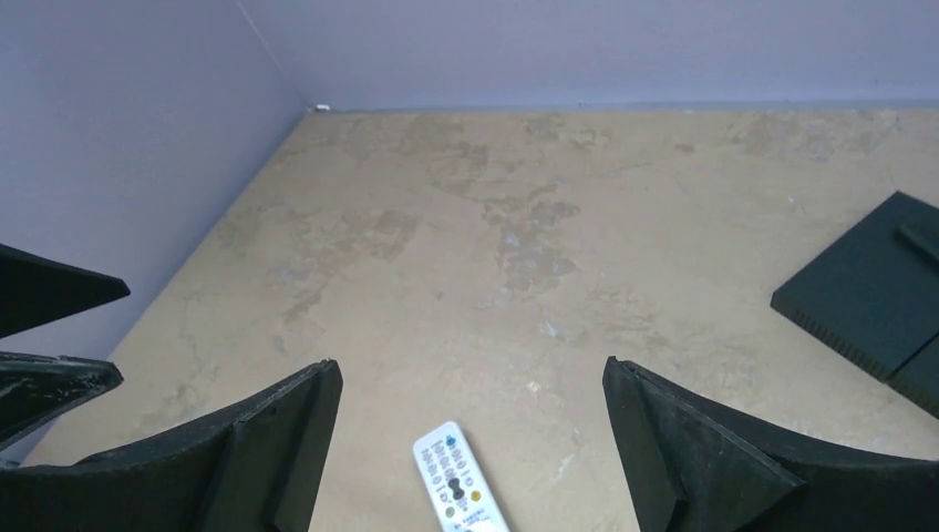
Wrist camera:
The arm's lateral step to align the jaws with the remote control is 2 cm left.
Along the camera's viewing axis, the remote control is 41 cm out.
